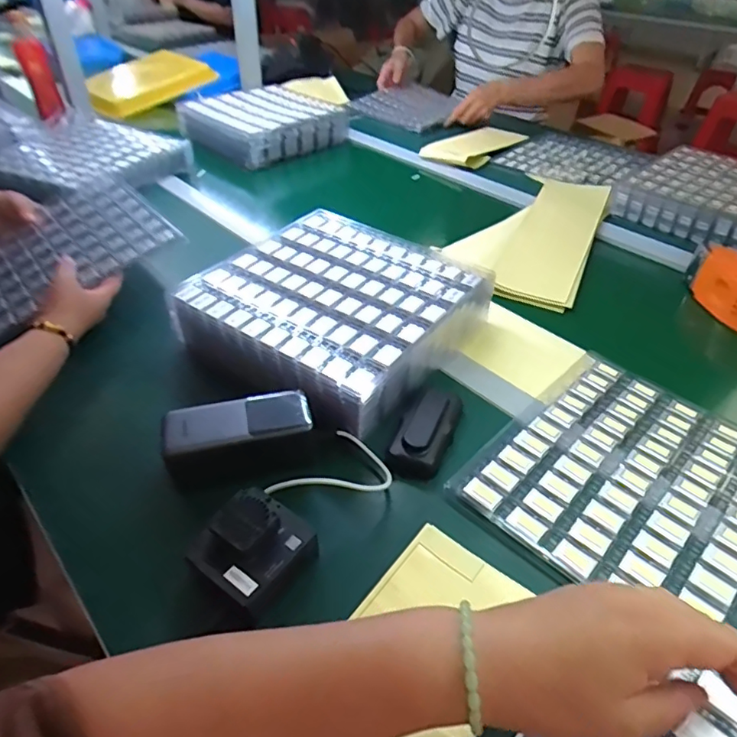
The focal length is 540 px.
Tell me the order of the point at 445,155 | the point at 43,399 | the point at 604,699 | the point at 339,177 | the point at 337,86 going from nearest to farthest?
1. the point at 604,699
2. the point at 43,399
3. the point at 445,155
4. the point at 339,177
5. the point at 337,86

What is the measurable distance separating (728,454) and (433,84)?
202.5 cm

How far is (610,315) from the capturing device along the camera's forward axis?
0.698m

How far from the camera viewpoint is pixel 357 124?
3.857ft

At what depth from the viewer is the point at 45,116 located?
3.481 ft

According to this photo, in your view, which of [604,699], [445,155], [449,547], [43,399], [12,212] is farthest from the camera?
[445,155]

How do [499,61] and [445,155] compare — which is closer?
[445,155]

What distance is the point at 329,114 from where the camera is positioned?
1.109m

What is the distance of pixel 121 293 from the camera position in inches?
25.35

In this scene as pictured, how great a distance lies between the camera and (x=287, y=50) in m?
1.467

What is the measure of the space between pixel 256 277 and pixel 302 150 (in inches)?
23.74

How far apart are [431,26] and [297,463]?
1.408 metres

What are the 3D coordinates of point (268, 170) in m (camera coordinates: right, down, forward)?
(-0.199, -0.394, 1.073)

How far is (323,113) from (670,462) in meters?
0.946

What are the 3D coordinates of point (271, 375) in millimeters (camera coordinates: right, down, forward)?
(-95, 7, 529)

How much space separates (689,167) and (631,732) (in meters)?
0.937

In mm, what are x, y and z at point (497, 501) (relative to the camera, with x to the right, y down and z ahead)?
(110, 113, 460)

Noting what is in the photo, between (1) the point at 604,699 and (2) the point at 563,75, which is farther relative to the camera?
(2) the point at 563,75

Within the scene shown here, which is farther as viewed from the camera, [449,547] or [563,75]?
[563,75]

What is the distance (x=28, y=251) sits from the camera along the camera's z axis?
2.343 ft

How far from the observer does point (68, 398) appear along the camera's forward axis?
0.547 metres

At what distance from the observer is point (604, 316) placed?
27.39 inches

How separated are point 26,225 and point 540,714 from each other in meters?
0.831
